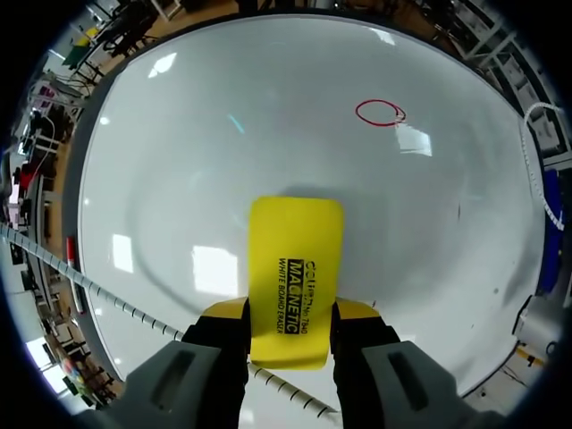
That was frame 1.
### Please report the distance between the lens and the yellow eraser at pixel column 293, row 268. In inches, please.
3.4 inches

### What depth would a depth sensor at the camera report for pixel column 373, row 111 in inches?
4.8 inches

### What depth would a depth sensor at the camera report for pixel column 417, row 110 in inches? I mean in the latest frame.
4.7 inches

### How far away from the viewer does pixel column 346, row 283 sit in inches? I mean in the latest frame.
4.7 inches

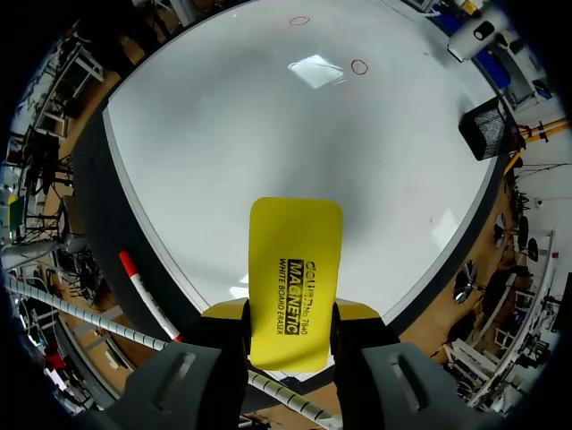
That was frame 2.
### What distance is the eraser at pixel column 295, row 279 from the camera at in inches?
3.5 inches

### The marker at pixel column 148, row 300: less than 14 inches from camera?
yes

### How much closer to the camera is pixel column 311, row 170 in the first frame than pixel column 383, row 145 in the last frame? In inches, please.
2.4 inches

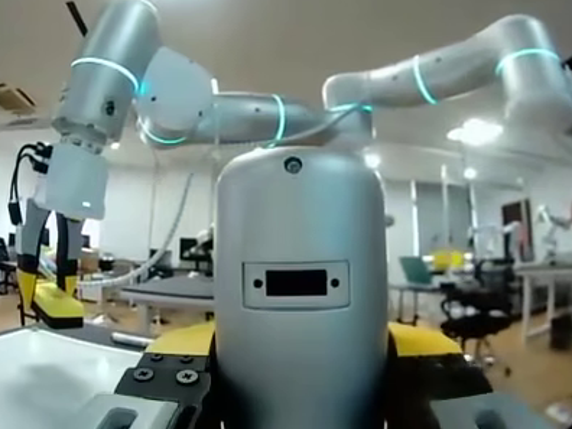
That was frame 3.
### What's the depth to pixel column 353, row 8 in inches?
72.6 inches

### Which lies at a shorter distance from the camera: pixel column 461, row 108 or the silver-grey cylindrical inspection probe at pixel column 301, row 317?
the silver-grey cylindrical inspection probe at pixel column 301, row 317

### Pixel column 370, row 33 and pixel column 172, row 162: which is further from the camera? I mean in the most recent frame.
pixel column 172, row 162

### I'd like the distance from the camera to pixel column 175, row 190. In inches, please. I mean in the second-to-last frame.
7.1 inches

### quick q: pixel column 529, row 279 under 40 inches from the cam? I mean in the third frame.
no

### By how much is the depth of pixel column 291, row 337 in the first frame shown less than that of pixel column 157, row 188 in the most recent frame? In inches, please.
181.5 inches

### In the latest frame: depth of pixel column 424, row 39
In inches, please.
81.6 inches

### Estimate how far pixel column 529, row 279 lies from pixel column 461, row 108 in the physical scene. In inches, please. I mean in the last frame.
83.3 inches

